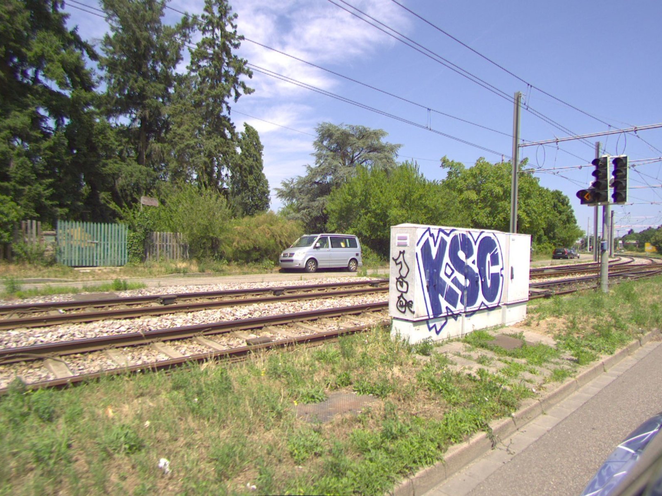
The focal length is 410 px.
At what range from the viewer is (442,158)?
4340 cm

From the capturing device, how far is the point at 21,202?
17.1 meters

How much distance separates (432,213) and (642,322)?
68.1 ft

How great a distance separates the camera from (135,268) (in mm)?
17089

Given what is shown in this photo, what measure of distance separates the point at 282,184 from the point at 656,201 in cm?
3926

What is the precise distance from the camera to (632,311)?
26.5 feet

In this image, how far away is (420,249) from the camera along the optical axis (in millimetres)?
4863

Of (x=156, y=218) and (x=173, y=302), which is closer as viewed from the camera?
(x=173, y=302)

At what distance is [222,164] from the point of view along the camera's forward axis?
25.3 m

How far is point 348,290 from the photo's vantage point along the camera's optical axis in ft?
37.7

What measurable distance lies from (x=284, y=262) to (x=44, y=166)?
12.6m

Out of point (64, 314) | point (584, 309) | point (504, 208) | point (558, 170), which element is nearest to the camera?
point (64, 314)

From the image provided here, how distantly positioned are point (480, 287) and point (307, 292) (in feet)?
17.4

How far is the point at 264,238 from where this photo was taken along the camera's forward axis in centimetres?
2000

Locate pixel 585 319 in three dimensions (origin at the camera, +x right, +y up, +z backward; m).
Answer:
(4.02, -1.09, -6.86)

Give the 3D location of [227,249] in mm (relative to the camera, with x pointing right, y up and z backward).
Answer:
(-4987, -55, -19406)

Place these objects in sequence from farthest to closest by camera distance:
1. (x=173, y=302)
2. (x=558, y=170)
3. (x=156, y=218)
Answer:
(x=558, y=170), (x=156, y=218), (x=173, y=302)

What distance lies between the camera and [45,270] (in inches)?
579

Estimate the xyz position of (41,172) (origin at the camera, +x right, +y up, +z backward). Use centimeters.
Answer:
(-1378, 349, -1858)

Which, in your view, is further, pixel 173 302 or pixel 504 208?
pixel 504 208

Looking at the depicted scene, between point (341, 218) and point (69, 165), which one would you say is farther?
point (341, 218)

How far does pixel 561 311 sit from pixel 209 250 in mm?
15310

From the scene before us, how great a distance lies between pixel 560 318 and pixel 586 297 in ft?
9.16
